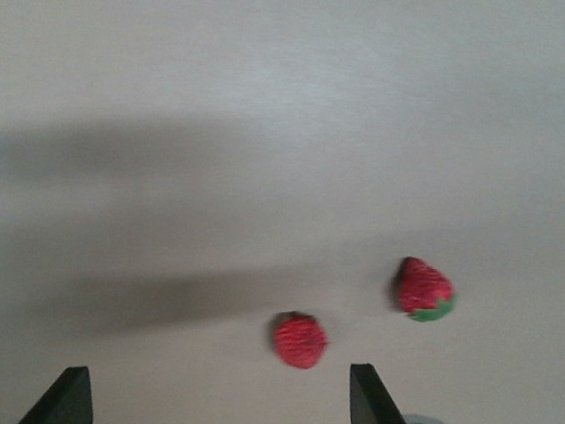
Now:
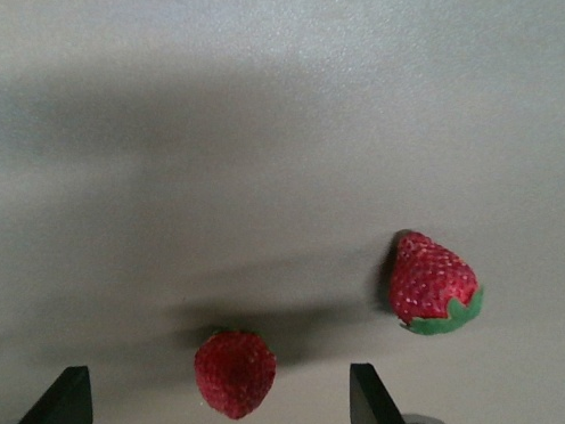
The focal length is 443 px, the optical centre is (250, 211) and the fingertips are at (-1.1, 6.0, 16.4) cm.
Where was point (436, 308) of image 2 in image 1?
[429, 303]
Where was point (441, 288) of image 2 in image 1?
[432, 291]
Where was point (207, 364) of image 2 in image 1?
[287, 334]
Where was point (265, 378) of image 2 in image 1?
[321, 346]
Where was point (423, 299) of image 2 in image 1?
[419, 297]
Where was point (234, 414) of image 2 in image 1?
[304, 365]
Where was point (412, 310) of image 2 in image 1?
[414, 304]
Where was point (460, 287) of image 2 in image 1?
[444, 291]
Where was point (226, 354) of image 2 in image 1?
[300, 328]
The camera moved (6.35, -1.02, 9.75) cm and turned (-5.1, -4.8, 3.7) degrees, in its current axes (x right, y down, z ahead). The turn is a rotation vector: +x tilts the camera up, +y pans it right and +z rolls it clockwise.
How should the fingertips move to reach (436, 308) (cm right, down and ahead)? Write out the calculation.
Same point in image 1: (429, 303)
Lens distortion: small
With the camera's turn undone = (429, 303) rotated by (5.1, 4.8, -3.7) degrees = (476, 252)
Parallax in y = 252 - 308 = -56 px
Pixels from centre = 252 - 211 = 41 px
Depth = (focal length · move down - pixels from centre · move ahead) / parallax = (443 · (-1.02) - 41 · 9.75) / (-56) = (-451.86 - 399.75) / (-56) = -851.61 / (-56) = 15.2 cm
Right of the camera = (x - centre x) · depth / focal length = (436 - 250) · 15.2 / 443 = 6.4 cm
Down from the camera = (y - centre y) · depth / focal length = (308 - 211) · 15.2 / 443 = 3.3 cm
From the fingertips = (right, down, depth) - fingertips = (6.4, 3.3, 15.2) - (-1.1, 6.0, 16.4) = (7.5, -2.7, -1.2) cm
Between the fingers? no
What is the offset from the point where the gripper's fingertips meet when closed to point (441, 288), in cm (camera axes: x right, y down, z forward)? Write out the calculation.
Same point in image 1: (432, 291)
Lens distortion: small
With the camera's turn undone = (432, 291) rotated by (5.1, 4.8, -3.7) degrees = (478, 240)
Parallax in y = 240 - 288 = -48 px
Pixels from centre = 240 - 211 = 29 px
Depth = (focal length · move down - pixels from centre · move ahead) / parallax = (443 · (-1.02) - 29 · 9.75) / (-48) = (-451.86 - 282.75) / (-48) = -734.61 / (-48) = 15.3 cm
Right of the camera = (x - centre x) · depth / focal length = (441 - 250) · 15.3 / 443 = 6.6 cm
Down from the camera = (y - centre y) · depth / focal length = (288 - 211) · 15.3 / 443 = 2.7 cm
From the fingertips = (right, down, depth) - fingertips = (6.6, 2.7, 15.3) - (-1.1, 6.0, 16.4) = (7.7, -3.3, -1.1) cm
Between the fingers? no
